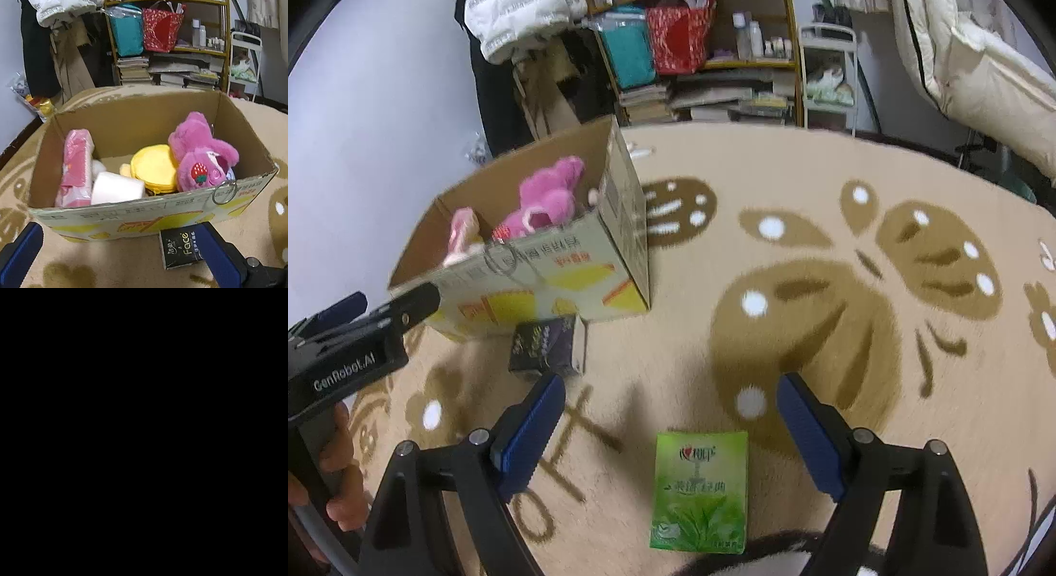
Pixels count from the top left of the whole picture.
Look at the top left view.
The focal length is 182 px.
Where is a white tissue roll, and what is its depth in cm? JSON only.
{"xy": [118, 189], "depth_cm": 18.1}
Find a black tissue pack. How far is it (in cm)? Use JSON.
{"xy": [181, 250], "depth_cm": 18.5}
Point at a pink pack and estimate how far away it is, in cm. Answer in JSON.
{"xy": [78, 167], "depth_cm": 22.2}
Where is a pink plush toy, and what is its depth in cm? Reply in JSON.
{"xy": [201, 153], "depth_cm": 16.8}
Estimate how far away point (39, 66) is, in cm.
83.0
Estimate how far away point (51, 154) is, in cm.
21.7
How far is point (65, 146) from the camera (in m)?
0.248
